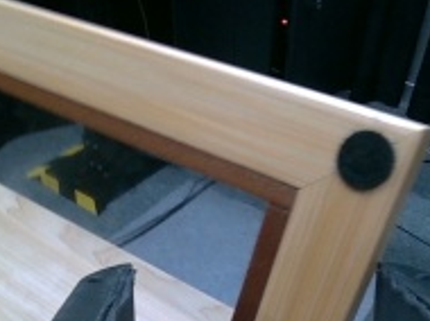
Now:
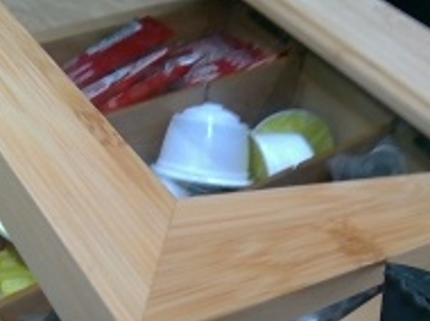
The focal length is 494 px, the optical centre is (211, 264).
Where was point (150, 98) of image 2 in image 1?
out of view
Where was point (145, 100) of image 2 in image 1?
out of view
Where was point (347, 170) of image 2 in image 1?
out of view
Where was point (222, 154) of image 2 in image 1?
out of view
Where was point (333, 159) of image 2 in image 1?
out of view
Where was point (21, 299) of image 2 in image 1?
out of view
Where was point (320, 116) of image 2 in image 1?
out of view
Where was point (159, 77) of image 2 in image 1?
out of view
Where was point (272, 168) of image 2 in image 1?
out of view
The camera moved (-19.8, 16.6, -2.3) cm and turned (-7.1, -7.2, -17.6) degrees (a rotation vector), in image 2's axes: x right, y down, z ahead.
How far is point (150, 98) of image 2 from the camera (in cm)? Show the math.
Same point in image 1: out of view, so can't triangulate
Depth ≈ 24.6 cm
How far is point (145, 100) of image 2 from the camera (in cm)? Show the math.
Same point in image 1: out of view, so can't triangulate
Depth ≈ 24.5 cm
